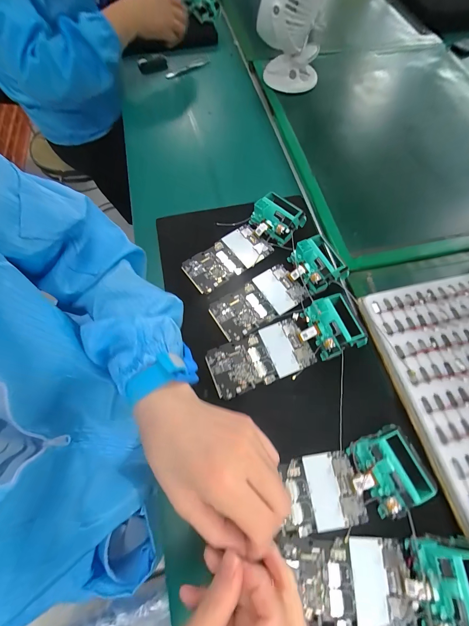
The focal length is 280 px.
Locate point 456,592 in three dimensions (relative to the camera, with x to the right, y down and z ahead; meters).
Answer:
(0.190, 0.240, 0.239)

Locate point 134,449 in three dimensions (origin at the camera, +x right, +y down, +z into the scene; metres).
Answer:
(-0.124, 0.168, 0.343)

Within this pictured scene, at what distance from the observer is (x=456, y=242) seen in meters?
0.415

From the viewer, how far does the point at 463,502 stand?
273mm

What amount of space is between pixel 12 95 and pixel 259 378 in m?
0.928

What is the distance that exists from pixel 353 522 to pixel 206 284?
1.075 ft

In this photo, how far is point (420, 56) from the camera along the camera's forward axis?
1.929 ft

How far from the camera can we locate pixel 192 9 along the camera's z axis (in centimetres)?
71.0

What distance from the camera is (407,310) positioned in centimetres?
35.1

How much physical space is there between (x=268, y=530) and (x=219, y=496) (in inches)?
1.64

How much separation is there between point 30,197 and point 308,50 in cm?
52.5

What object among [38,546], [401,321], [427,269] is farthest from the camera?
[427,269]

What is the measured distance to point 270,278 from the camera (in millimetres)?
408

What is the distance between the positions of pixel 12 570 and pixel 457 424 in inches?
16.15

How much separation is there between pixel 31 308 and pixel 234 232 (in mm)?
309

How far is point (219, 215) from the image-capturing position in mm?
459

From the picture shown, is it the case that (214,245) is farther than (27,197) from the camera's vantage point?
Yes

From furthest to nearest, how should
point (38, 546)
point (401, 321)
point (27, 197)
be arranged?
point (401, 321) → point (27, 197) → point (38, 546)

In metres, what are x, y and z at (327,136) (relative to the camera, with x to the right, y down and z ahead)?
(0.198, -0.374, 0.593)

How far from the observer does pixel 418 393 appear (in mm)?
312

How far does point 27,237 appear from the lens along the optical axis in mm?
230

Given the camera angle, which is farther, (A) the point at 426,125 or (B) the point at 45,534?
(A) the point at 426,125

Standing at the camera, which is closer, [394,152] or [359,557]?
[359,557]
